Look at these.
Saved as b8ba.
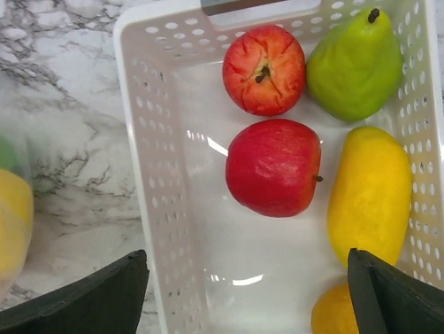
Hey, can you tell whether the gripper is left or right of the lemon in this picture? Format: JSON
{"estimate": "right"}
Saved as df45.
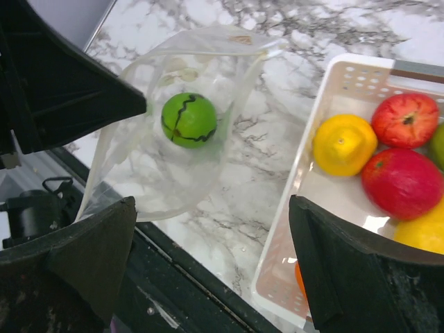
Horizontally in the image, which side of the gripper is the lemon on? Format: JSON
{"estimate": "right"}
